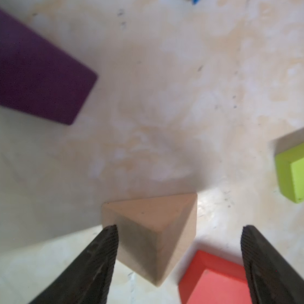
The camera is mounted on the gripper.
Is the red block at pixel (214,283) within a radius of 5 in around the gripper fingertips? yes
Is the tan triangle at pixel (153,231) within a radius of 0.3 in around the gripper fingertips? no
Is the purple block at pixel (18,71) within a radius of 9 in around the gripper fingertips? yes
